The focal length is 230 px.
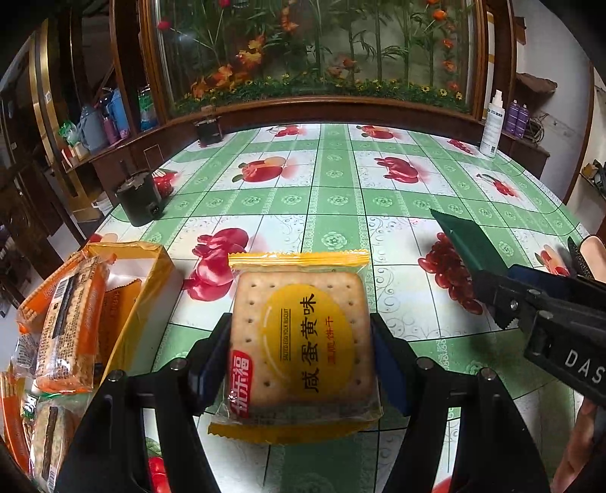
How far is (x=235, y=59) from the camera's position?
0.824 metres

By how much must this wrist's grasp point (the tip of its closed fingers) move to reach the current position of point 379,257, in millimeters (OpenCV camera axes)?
(67, -32, 60)

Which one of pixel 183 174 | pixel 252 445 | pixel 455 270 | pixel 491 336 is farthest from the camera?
pixel 183 174

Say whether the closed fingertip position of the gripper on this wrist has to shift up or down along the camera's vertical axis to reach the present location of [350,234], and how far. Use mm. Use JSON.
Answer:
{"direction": "up", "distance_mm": 53}

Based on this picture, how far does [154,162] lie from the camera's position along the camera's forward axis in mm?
1115

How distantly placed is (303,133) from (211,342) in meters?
0.465

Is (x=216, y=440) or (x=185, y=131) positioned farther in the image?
(x=185, y=131)

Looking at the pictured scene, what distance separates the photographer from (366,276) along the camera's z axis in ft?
0.584

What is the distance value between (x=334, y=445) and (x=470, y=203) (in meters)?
0.311

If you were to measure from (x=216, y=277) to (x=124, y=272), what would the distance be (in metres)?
0.103

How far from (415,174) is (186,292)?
0.330 metres

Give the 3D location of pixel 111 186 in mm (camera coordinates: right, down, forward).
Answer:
(-1264, -459, 1118)

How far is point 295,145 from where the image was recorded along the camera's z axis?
395 mm

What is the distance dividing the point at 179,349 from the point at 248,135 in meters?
0.470

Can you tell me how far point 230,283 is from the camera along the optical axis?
0.183 metres

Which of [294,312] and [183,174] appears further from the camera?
[183,174]

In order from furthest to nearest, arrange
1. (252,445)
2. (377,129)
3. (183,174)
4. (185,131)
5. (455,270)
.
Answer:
(185,131) > (377,129) > (183,174) > (455,270) > (252,445)

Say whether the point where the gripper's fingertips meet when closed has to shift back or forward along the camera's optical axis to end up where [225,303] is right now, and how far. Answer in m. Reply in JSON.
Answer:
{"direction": "forward", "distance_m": 0.039}

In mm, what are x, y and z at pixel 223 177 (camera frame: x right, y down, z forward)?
(-118, -116, 323)

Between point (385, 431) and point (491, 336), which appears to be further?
point (491, 336)

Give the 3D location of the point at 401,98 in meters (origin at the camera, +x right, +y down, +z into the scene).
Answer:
(0.518, -0.813, 0.924)

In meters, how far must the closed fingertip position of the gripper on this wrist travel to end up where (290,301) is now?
0.023

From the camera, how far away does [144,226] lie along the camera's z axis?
0.837 ft

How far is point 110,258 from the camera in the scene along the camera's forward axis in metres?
0.148

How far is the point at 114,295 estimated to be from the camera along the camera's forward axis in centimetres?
15.1

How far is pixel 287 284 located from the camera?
4.65 inches
